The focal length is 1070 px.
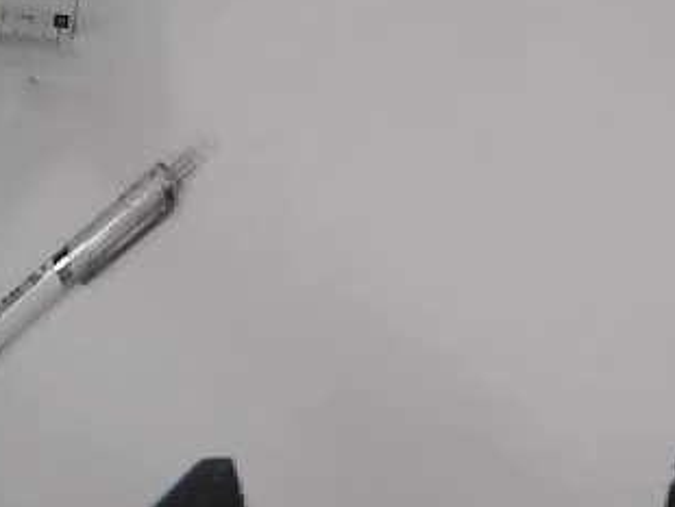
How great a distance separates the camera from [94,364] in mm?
386

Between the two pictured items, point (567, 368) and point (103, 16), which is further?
point (103, 16)

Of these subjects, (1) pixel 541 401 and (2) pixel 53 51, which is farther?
(2) pixel 53 51

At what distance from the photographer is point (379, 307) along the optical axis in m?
0.385

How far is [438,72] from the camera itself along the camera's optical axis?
1.308 ft

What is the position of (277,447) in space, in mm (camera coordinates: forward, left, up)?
(378, 21, -68)

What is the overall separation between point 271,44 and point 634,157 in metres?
0.142

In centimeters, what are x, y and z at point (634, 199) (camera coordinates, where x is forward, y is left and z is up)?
(38.6, -11.0, 2.0)

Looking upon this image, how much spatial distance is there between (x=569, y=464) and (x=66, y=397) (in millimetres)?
177

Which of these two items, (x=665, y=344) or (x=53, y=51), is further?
(x=53, y=51)

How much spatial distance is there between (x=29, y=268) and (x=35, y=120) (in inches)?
2.13

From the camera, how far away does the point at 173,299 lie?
1.276ft

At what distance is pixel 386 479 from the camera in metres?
0.374

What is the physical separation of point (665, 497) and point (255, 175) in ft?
0.613

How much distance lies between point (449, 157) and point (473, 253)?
37mm

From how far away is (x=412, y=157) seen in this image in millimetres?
393

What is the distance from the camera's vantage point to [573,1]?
401mm

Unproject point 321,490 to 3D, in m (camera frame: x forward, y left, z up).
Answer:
(0.375, 0.005, -0.083)

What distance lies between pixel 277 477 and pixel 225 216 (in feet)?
0.312

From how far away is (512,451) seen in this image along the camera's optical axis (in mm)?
373

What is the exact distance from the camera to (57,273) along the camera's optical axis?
1.257ft
